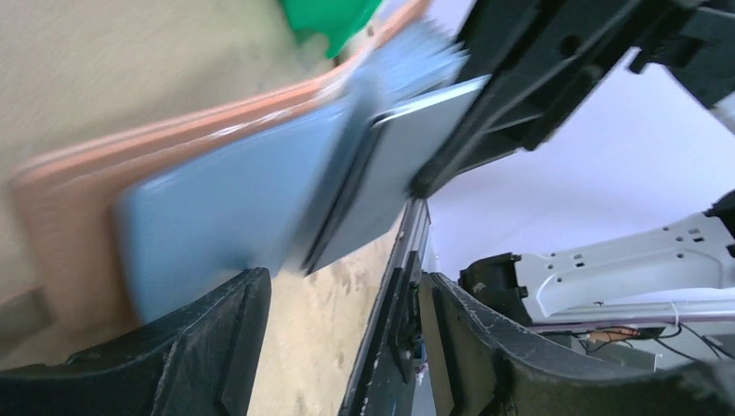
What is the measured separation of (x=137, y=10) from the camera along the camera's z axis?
163 mm

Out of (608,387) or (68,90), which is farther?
(68,90)

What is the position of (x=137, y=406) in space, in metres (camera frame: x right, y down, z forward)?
(-0.036, 0.031, 0.061)

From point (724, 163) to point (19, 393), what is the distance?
32.05 inches

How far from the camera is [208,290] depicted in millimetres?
127

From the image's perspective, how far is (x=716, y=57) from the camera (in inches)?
8.64

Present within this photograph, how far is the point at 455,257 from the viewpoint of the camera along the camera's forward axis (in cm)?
81.2

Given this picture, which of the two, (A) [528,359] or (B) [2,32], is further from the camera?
(B) [2,32]

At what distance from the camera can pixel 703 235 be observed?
0.38 m

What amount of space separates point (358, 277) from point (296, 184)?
277 mm

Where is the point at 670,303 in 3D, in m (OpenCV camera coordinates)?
(0.500, 0.157, 0.653)

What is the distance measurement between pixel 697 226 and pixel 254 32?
1.434ft

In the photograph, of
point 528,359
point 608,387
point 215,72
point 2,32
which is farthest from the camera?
point 215,72

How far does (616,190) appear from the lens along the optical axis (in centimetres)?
66.9

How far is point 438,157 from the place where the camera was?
0.16m

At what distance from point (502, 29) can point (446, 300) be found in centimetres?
11.4

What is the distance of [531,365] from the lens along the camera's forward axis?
2.54 inches

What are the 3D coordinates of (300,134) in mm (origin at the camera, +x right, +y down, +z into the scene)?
(-16, -18, 97)

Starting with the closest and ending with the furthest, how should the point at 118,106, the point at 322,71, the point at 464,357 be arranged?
1. the point at 464,357
2. the point at 118,106
3. the point at 322,71

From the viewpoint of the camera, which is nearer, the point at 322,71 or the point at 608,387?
the point at 608,387

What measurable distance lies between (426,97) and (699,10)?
0.19m

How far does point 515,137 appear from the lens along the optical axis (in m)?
0.21

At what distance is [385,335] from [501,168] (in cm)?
42.0
